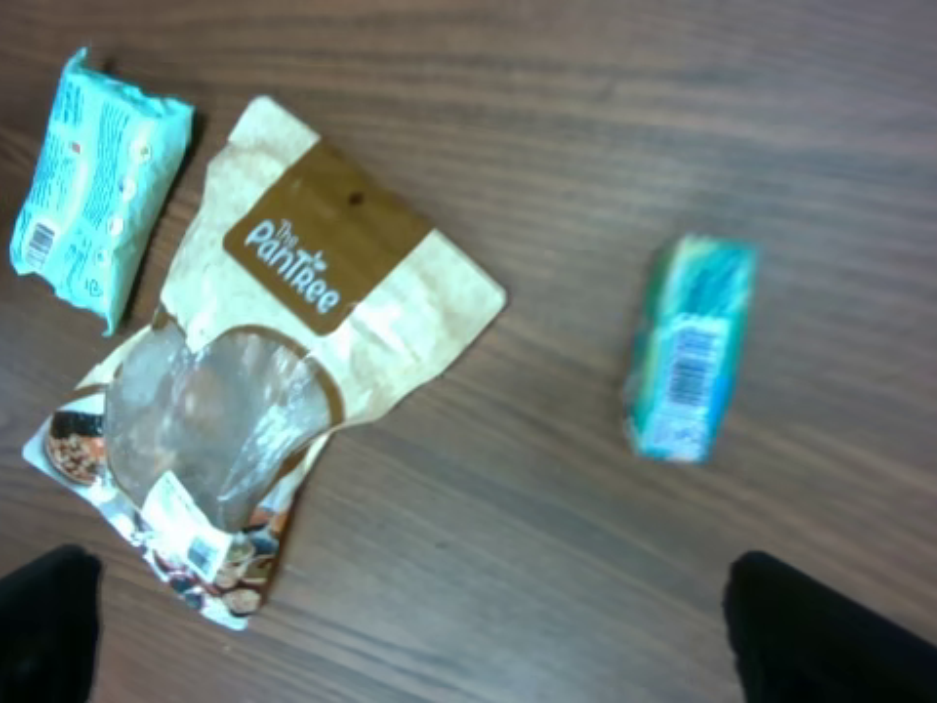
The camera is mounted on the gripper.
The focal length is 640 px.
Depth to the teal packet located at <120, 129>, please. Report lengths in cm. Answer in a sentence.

The camera is separated from the teal packet located at <120, 129> by 29.6 cm.

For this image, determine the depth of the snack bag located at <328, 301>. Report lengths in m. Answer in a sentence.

The snack bag located at <328, 301> appears at a camera distance of 0.264 m.

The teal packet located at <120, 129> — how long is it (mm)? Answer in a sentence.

Based on the photo, the length of the teal packet located at <120, 129> is estimated at 116 mm.

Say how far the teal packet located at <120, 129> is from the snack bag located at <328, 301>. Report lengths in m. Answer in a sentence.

From the teal packet located at <120, 129> to the snack bag located at <328, 301> it is 0.137 m.

